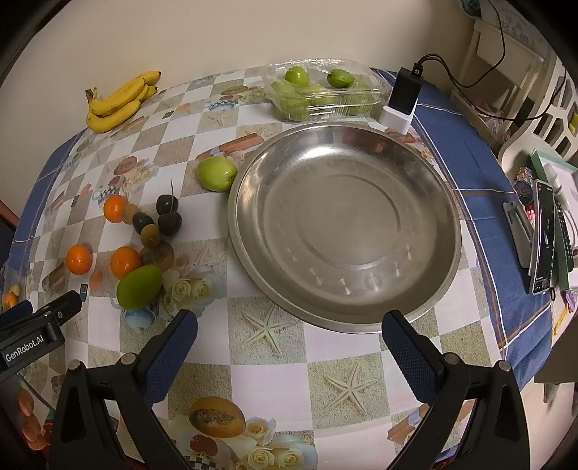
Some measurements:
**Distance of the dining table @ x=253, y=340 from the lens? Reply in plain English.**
From the lens, the dining table @ x=253, y=340 is about 18 cm away.

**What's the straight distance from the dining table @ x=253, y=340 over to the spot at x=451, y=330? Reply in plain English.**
The 3D distance between the dining table @ x=253, y=340 and the spot at x=451, y=330 comes to 20 cm.

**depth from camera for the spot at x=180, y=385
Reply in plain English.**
The z-distance from the camera to the spot at x=180, y=385 is 16 cm.

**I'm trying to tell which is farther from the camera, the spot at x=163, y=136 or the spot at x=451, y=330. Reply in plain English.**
Of the spot at x=163, y=136 and the spot at x=451, y=330, the more remote from the camera is the spot at x=163, y=136.

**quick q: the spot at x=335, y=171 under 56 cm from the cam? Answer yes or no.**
Yes

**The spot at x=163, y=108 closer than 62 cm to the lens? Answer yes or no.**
Yes

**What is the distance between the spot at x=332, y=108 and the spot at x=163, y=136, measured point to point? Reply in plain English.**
In the real scene, the spot at x=332, y=108 and the spot at x=163, y=136 are separated by 28 cm, point to point.

